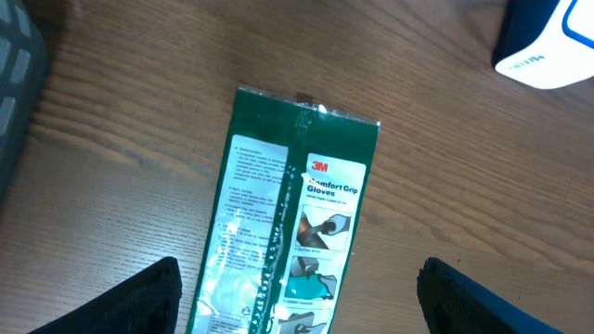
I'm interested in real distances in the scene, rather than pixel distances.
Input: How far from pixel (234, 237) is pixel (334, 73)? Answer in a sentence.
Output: A straight line from pixel (334, 73) to pixel (234, 237) would be 18.0 cm long.
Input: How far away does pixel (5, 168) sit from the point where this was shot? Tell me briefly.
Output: Pixel (5, 168) sits 22.0 cm from the camera.
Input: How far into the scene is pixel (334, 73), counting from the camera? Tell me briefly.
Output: From the lens, pixel (334, 73) is about 29.2 cm away.
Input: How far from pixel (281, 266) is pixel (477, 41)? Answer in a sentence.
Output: Pixel (281, 266) lies at a distance from pixel (477, 41) of about 31.7 cm.
